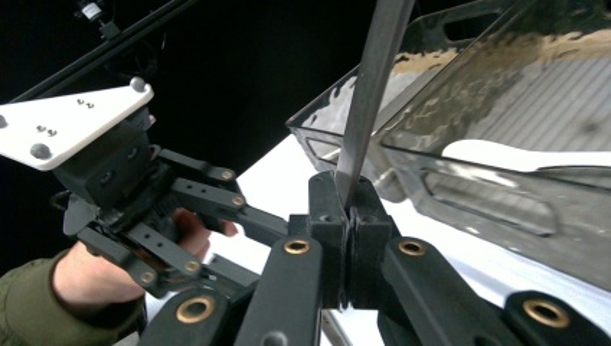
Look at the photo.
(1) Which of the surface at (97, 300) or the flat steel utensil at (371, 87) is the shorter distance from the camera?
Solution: The flat steel utensil at (371, 87)
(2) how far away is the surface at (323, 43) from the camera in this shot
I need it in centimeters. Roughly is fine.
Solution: 103 cm
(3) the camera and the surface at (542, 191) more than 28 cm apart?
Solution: No
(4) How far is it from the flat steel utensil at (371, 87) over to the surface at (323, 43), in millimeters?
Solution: 1042 mm
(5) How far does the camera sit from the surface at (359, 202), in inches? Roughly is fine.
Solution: 3 in
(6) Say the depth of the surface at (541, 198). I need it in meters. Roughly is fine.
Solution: 0.15 m
